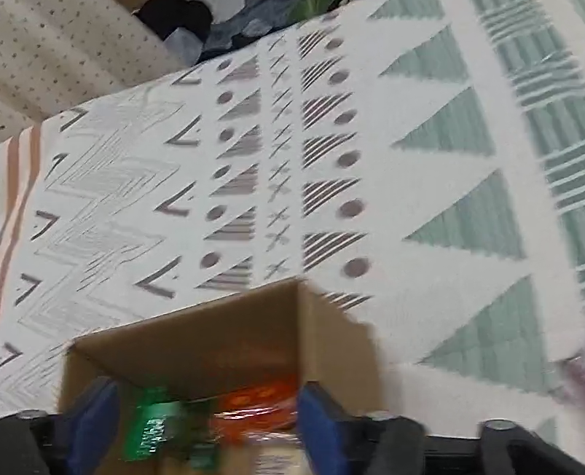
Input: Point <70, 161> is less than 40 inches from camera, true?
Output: Yes
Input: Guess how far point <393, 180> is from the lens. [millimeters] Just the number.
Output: 371
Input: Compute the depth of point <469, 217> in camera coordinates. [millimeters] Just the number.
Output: 330
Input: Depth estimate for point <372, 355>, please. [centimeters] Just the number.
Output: 26.5
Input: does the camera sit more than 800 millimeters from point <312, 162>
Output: No
